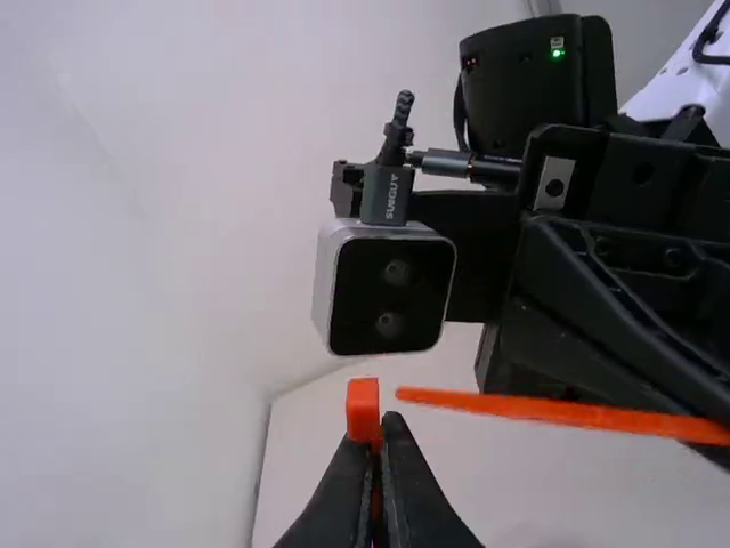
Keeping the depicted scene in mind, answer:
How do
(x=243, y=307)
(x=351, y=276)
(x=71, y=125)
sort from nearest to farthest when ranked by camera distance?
1. (x=351, y=276)
2. (x=71, y=125)
3. (x=243, y=307)

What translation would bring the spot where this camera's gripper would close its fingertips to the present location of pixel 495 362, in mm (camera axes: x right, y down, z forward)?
(42, -5, 61)

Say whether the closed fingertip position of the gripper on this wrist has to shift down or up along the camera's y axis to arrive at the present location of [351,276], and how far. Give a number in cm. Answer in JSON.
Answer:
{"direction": "up", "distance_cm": 3.5}

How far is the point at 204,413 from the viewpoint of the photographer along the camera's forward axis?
722 mm

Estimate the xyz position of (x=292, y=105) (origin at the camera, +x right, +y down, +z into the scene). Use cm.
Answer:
(-14.5, -30.5, 78.3)

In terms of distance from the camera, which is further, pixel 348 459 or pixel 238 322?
pixel 238 322

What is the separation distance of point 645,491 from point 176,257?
0.82 meters

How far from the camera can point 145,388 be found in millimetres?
607

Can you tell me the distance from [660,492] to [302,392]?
26.57 inches

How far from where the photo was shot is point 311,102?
0.79m

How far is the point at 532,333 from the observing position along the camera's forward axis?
0.441 ft

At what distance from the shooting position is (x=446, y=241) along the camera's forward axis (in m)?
0.14

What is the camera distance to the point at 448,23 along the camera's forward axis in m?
0.77

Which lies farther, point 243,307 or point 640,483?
point 243,307

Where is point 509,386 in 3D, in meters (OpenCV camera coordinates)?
(0.048, 0.038, 0.157)

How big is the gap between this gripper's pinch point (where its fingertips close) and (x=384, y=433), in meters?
0.01

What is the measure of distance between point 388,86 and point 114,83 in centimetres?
46.3

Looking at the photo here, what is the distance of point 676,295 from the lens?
0.13 metres

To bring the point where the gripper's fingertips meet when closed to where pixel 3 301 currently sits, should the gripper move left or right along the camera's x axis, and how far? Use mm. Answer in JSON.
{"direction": "left", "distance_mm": 384}

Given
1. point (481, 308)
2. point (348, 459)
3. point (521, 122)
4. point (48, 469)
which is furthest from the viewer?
point (48, 469)

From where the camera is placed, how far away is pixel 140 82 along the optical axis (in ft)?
2.43

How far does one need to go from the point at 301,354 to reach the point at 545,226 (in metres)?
0.87

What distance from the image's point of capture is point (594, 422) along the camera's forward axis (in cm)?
8.3

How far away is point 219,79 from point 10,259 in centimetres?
43.8

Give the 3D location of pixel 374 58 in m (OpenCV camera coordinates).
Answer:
(0.000, -0.382, 0.772)

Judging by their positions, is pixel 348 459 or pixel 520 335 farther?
pixel 520 335

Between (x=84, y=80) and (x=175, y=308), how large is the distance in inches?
15.96
